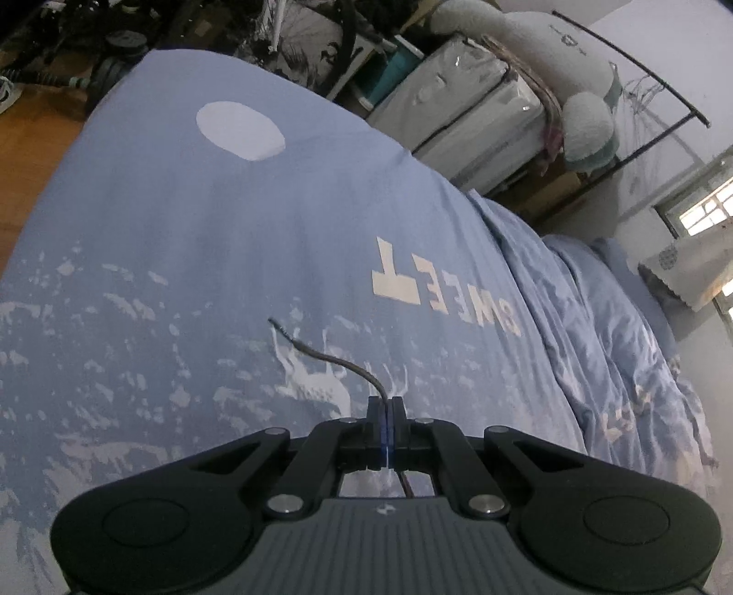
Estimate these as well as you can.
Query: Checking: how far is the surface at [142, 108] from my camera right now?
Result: Approx. 18.2 cm.
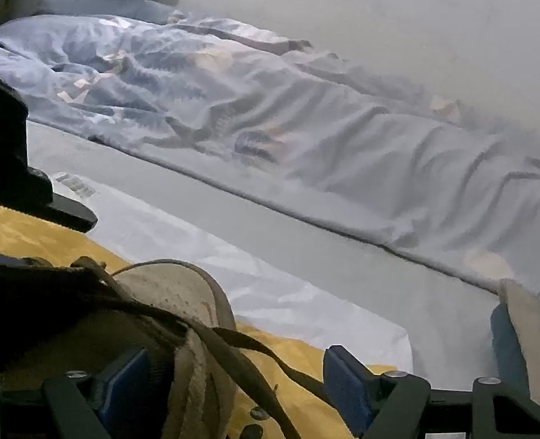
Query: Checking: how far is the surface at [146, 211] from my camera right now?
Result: Approx. 37.7 cm.
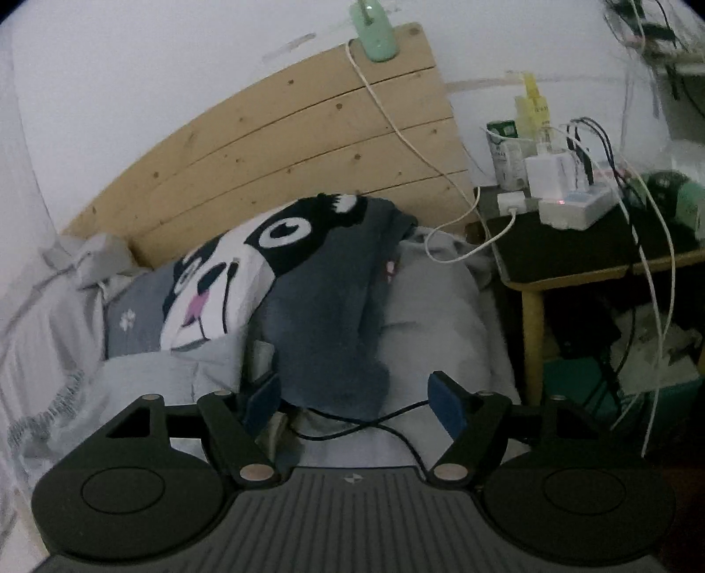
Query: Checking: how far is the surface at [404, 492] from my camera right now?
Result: Approx. 5.1 cm.
